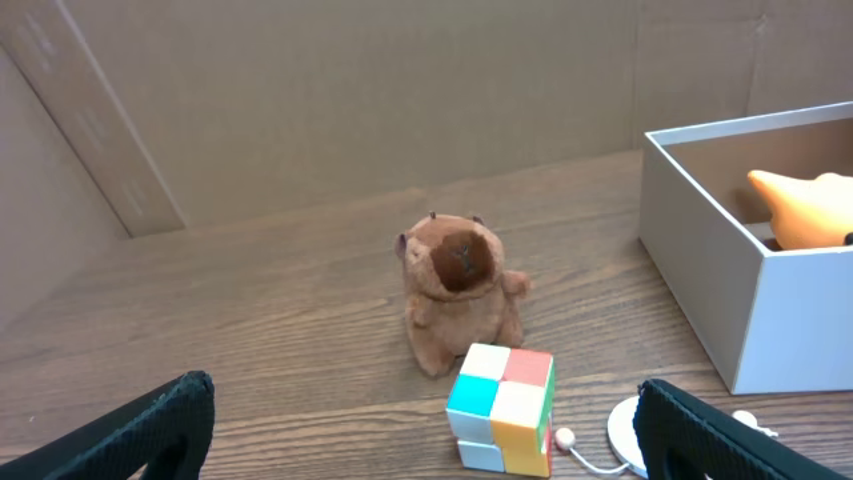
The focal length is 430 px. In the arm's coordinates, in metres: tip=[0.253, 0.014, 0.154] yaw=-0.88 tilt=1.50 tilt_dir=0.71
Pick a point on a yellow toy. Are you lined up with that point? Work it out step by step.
Yellow toy: at (809, 204)
Spot straight below the gripper: below the image
Offset right in the image ~ 0.260 m
Offset up in the image ~ 0.219 m
Image right, in the arm's axes = (cos(yaw), sin(yaw)) = (cos(-0.88), sin(-0.88)) = (0.637, -0.771)
Image up, in the arm's axes = (-sin(yaw), cos(yaw)) = (0.771, 0.637)
Move = offset right * image right + offset up * image up = 0.260 * (0.637, -0.771) + 0.219 * (0.771, 0.637) = (0.334, -0.061) m
Goal = tip + move = (0.253, 0.014) + (0.334, -0.061) = (0.587, -0.047) m
Distance to move = sqrt(0.334**2 + (-0.061)**2) = 0.340 m
Lined up (within 0.02 m)? 0.340 >= 0.02, so no
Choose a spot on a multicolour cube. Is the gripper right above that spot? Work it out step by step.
Multicolour cube: at (501, 395)
Spot straight below the gripper: below the image
Offset right in the image ~ 0.018 m
Offset up in the image ~ 0.093 m
Image right, in the arm's axes = (cos(yaw), sin(yaw)) = (cos(-0.88), sin(-0.88)) = (0.637, -0.771)
Image up, in the arm's axes = (-sin(yaw), cos(yaw)) = (0.771, 0.637)
Move = offset right * image right + offset up * image up = 0.018 * (0.637, -0.771) + 0.093 * (0.771, 0.637) = (0.083, 0.045) m
Goal = tip + move = (0.253, 0.014) + (0.083, 0.045) = (0.336, 0.059) m
Distance to move = sqrt(0.083**2 + 0.045**2) = 0.094 m
Lined up (within 0.02 m)? 0.094 >= 0.02, so no
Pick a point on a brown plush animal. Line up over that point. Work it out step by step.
Brown plush animal: at (463, 292)
Spot straight below the gripper: below the image
Offset right in the image ~ 0.004 m
Offset up in the image ~ 0.160 m
Image right, in the arm's axes = (cos(yaw), sin(yaw)) = (cos(-0.88), sin(-0.88)) = (0.637, -0.771)
Image up, in the arm's axes = (-sin(yaw), cos(yaw)) = (0.771, 0.637)
Move = offset right * image right + offset up * image up = 0.004 * (0.637, -0.771) + 0.160 * (0.771, 0.637) = (0.126, 0.099) m
Goal = tip + move = (0.253, 0.014) + (0.126, 0.099) = (0.379, 0.113) m
Distance to move = sqrt(0.126**2 + 0.099**2) = 0.160 m
Lined up before the move (within 0.02 m)? 0.160 >= 0.02, so no
